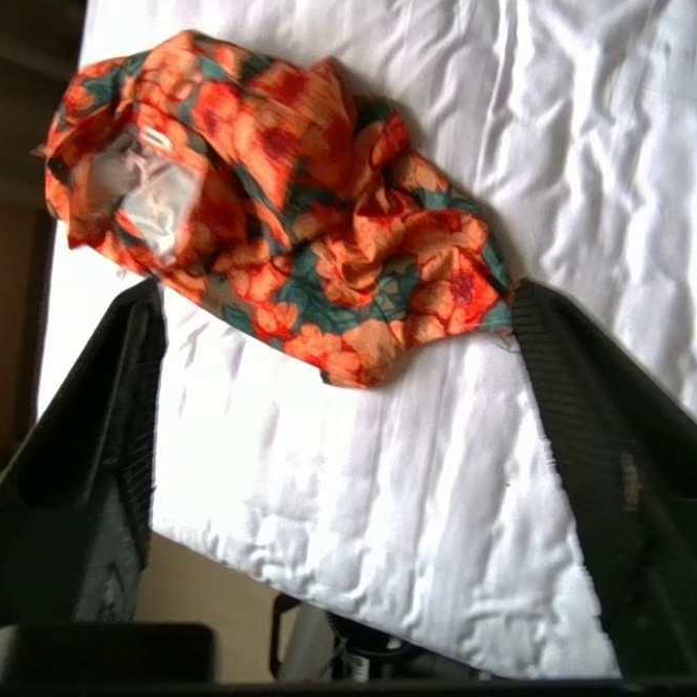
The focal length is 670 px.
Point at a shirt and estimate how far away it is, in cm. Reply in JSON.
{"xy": [286, 209], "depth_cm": 69.7}
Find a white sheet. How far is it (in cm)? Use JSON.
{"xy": [660, 155], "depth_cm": 58.1}
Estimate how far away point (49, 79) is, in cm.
177.7
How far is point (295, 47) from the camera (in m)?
0.758
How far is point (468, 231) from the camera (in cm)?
64.2
